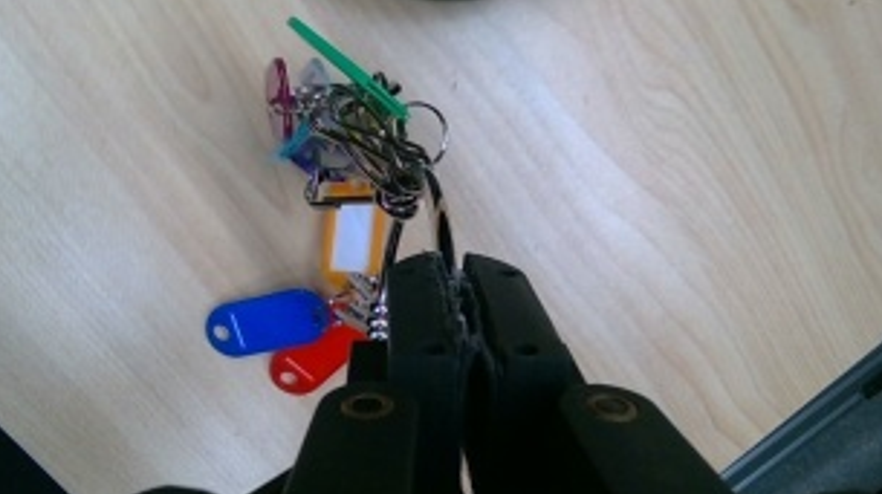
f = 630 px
Input: How long is the blue tag at (x=279, y=322) in actual size?
Output: About 46 mm, I think.
Input: How wide does the hand have to open to take the blue tag at (x=279, y=322)?
Output: My estimate is 22 mm.
Input: Quick one: depth of the blue tag at (x=279, y=322)?
Output: I'd say 234 mm.
